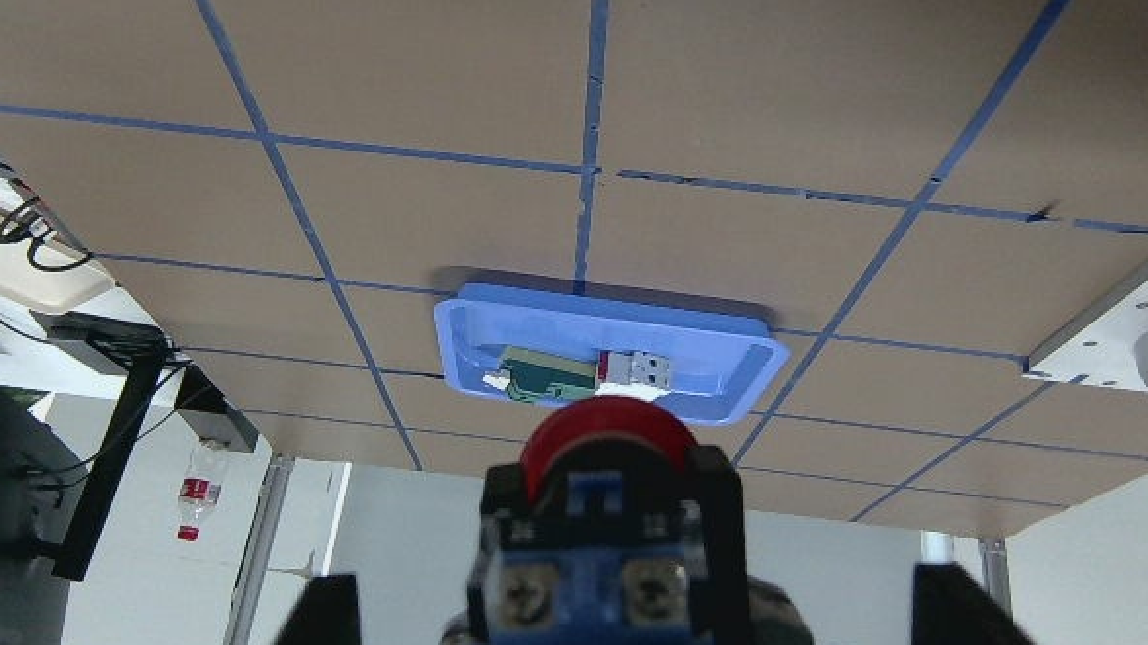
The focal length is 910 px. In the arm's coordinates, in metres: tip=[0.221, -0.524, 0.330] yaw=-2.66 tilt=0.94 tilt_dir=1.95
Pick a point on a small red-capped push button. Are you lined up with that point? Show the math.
Small red-capped push button: pixel (603, 546)
Spot straight below the gripper: (640, 475)
Error right in the picture ≈ -0.005 m
Error up in the picture ≈ 0.016 m (measured parallel to the ground, though from here the point appears below the landing spot)
Picture right, in the arm's axes = (cos(yaw), sin(yaw)) = (cos(-2.66), sin(-2.66)) = (-0.886, -0.463)
Picture up, in the arm's axes = (-sin(yaw), cos(yaw)) = (0.463, -0.886)
Move = error right × picture right + error up × picture up = -0.005 × (-0.886, -0.463) + 0.016 × (0.463, -0.886) = (0.012, -0.012) m
New position = tip + move = (0.221, -0.524) + (0.012, -0.012) = (0.233, -0.536) m
Length of the move = √(0.012² + (-0.012)²) = 0.017 m
Lined up (within 0.02 m)? 0.017 < 0.02, so yes
